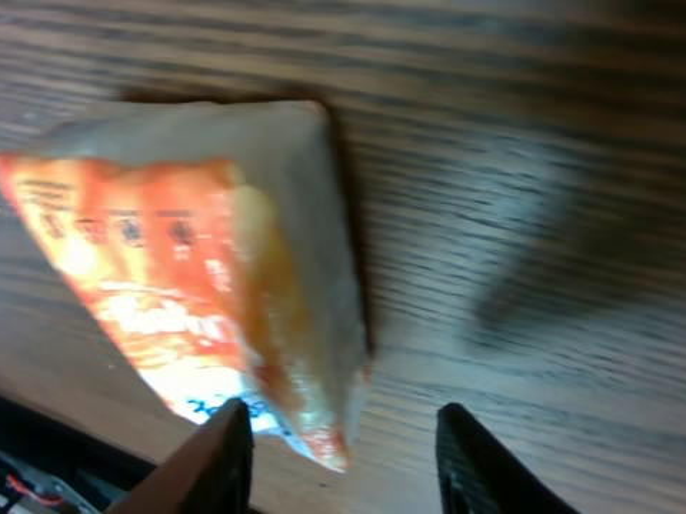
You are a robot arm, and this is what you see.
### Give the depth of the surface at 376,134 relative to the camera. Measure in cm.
7.3 cm.

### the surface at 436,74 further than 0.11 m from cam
No.

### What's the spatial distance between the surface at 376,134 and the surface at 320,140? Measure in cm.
0.9 cm.

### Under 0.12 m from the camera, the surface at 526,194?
Yes.

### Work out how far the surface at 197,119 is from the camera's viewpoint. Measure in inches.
3.0 in.

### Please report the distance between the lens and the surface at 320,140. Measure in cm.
7.3 cm.

